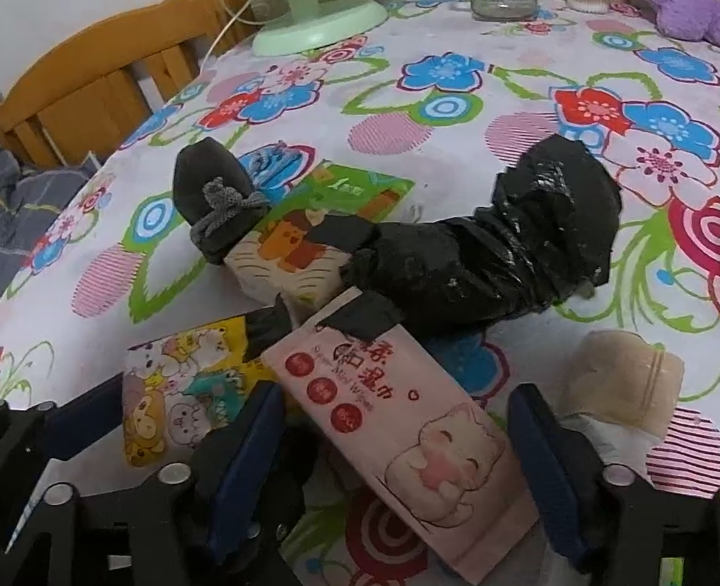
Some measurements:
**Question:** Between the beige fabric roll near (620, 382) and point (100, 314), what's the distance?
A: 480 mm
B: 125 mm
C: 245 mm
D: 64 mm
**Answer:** C

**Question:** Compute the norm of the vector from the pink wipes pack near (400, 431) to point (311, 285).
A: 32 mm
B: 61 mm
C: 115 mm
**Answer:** B

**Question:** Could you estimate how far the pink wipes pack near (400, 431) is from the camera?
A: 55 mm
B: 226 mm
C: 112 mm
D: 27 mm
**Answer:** C

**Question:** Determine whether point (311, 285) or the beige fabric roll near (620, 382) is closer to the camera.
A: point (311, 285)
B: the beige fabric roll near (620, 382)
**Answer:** B

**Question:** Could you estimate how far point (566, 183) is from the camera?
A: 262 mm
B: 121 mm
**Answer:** B

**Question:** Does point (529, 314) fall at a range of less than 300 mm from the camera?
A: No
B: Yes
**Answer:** B

